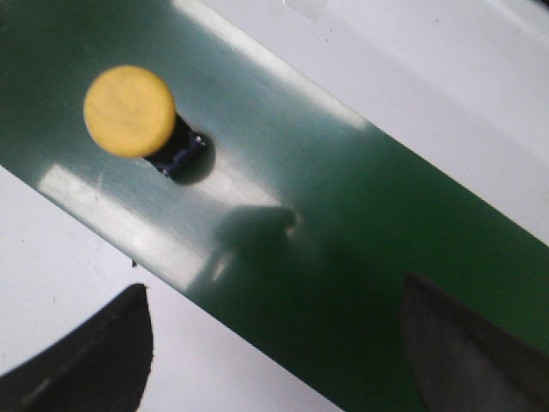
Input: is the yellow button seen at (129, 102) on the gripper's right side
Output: no
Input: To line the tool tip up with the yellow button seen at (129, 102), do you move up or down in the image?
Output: up
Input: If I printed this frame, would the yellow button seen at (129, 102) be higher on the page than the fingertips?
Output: yes
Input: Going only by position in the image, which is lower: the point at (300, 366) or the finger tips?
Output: the point at (300, 366)
